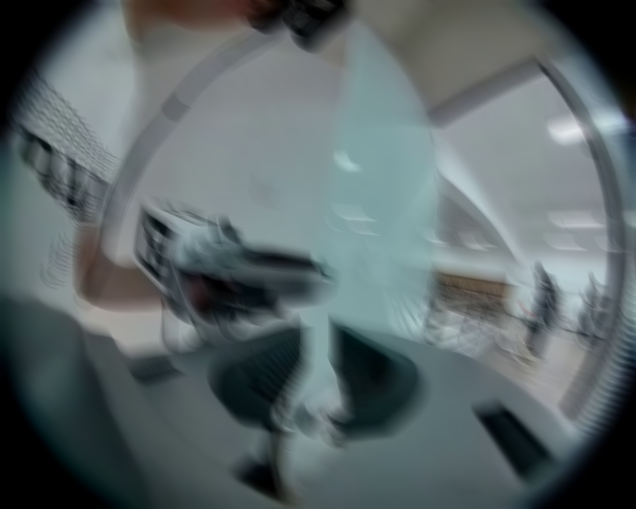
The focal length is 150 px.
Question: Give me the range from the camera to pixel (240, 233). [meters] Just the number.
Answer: 0.552

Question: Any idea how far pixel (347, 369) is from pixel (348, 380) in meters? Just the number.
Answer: 0.010

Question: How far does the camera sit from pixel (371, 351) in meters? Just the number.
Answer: 0.067

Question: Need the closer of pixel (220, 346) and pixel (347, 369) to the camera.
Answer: pixel (220, 346)

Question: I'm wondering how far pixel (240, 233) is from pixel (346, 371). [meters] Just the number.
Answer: 0.591

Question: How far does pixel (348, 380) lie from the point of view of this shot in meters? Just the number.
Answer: 0.083

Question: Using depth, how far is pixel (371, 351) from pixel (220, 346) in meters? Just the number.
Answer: 0.078

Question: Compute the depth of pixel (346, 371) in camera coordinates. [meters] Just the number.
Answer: 0.086

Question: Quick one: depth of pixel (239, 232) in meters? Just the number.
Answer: 0.550

